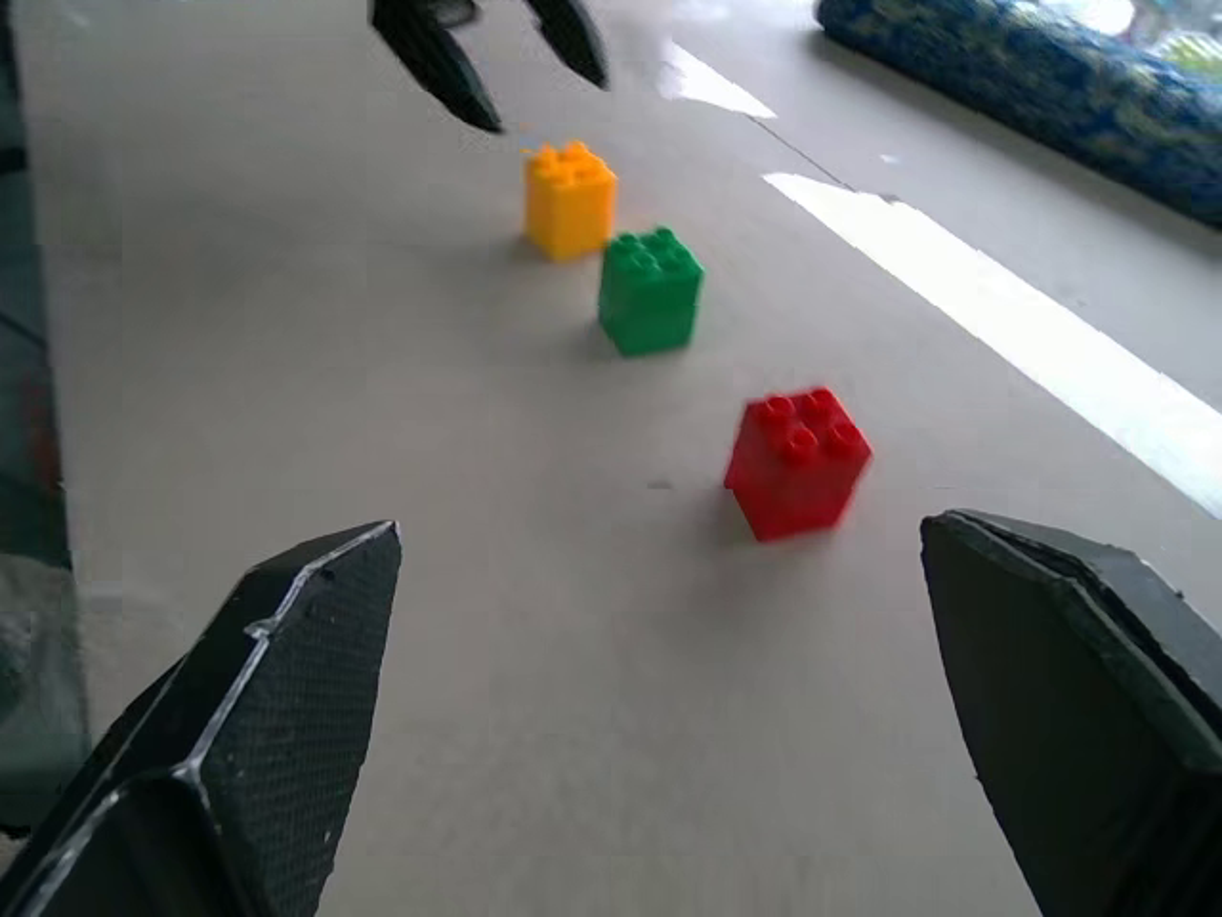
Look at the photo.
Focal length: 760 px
### the green cube, width
Give it in cm.
3.6cm

### Tell me how far into the scene the green cube sits, measured from the camera. Give it in cm.
26.1cm

